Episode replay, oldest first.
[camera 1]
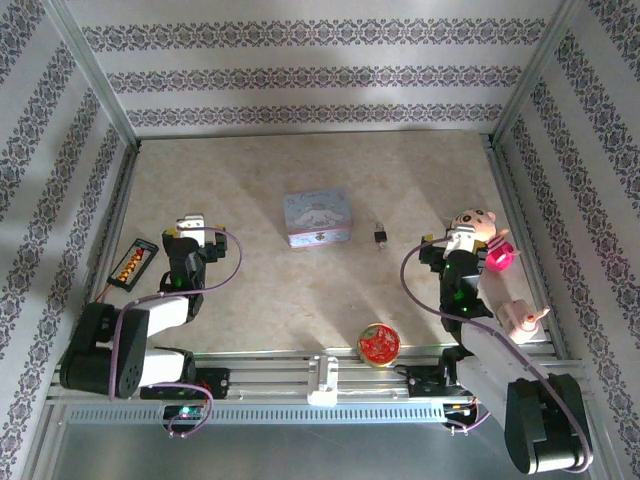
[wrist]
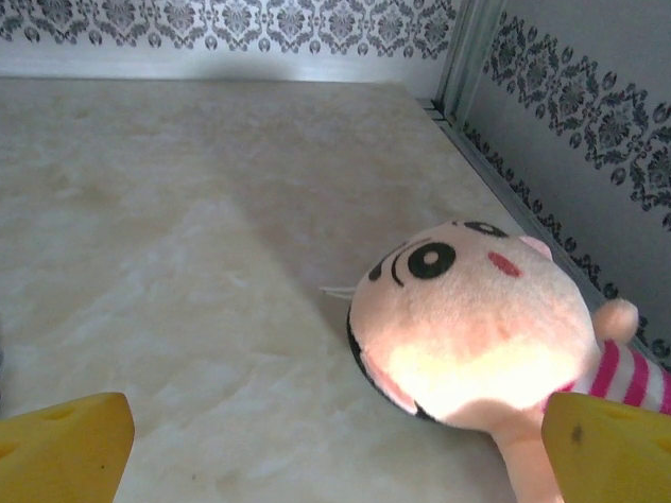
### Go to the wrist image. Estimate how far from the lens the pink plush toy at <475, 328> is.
about 16.3 cm

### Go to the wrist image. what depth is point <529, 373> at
about 16.2 cm

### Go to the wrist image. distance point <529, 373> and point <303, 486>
about 11.2 cm

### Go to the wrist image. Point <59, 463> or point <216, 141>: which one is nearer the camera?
point <59, 463>

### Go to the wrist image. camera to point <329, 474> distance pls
about 19.4 cm

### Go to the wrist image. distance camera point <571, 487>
about 8.4 cm

